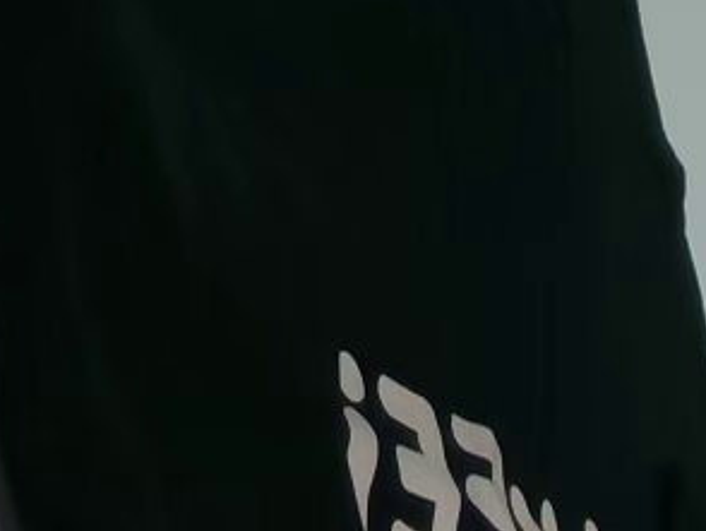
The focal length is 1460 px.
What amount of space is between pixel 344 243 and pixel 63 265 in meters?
0.136

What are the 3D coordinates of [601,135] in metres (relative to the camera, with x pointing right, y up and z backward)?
(0.106, 0.056, -0.638)

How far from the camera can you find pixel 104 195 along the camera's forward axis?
281 millimetres

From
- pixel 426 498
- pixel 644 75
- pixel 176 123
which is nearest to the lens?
pixel 176 123

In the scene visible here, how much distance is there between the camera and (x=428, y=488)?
1.264 feet

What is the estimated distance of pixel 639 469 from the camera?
54.9 cm

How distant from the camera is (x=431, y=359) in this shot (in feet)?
1.358

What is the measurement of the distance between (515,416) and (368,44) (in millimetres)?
123

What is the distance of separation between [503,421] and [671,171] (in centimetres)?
30.1

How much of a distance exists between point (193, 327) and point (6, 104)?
6.1 cm

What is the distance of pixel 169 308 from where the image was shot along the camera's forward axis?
291 millimetres

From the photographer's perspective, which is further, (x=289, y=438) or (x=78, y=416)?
(x=289, y=438)

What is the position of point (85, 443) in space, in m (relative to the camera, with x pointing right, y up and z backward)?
(-0.047, -0.031, -0.254)

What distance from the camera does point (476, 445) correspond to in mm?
424

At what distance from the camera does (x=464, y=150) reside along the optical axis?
0.491 m

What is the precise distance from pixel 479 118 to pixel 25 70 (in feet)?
0.860

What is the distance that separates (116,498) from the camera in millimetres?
256

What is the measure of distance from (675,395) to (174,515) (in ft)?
1.227

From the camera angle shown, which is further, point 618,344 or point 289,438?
point 618,344

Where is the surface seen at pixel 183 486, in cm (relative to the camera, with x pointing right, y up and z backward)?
(-3.3, -4.3, -28.2)

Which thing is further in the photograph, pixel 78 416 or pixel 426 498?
pixel 426 498

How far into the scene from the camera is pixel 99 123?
28.2cm

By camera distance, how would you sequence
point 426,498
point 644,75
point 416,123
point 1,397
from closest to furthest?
point 1,397, point 426,498, point 416,123, point 644,75
